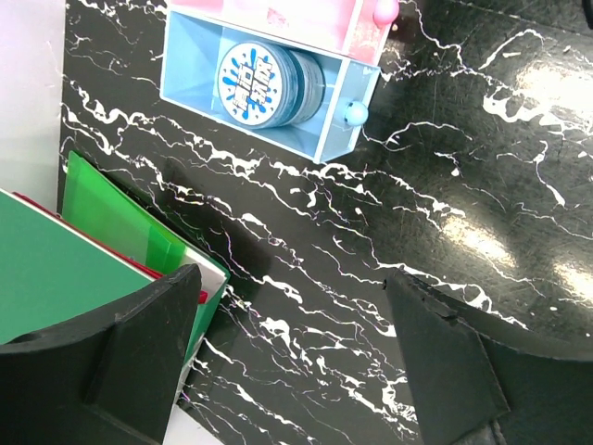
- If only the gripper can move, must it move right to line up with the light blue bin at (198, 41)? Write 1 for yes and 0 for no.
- 0
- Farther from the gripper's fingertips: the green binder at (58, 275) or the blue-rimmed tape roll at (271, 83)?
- The green binder.
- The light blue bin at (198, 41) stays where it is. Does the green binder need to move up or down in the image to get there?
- Up.
